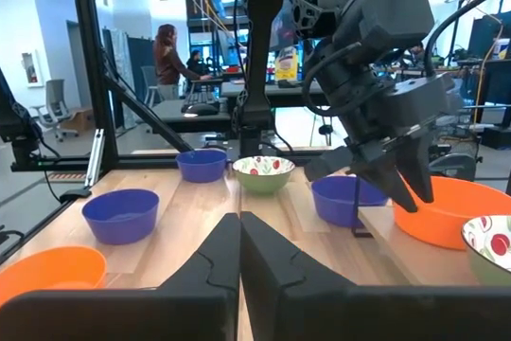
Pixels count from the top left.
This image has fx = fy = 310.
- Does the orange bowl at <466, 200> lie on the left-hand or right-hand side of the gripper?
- Right.
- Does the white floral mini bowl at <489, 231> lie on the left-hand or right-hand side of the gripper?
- Right.
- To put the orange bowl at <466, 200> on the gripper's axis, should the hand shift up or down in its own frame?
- Down.
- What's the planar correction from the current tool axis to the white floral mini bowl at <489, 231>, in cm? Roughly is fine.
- Right: 24 centimeters, then down: 9 centimeters.
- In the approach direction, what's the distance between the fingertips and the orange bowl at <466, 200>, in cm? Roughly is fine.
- 25 centimeters.
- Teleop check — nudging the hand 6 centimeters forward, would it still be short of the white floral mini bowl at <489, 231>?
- Yes.
